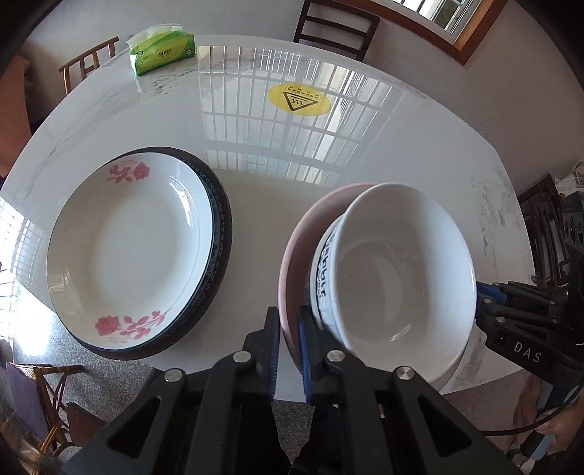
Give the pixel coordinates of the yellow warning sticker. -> [299, 99]
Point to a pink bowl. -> [292, 249]
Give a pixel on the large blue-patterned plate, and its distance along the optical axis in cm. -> No large blue-patterned plate in view, so I can't say.
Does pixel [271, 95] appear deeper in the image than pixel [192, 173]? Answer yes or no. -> yes
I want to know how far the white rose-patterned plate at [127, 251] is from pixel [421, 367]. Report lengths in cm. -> The white rose-patterned plate at [127, 251] and pixel [421, 367] sit about 23.9 cm from each other.
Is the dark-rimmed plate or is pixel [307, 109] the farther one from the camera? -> Of the dark-rimmed plate and pixel [307, 109], the one farther from the camera is pixel [307, 109].
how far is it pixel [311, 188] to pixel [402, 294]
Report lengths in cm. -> The straight-line distance between pixel [311, 188] and pixel [402, 294] is 13.9 cm.
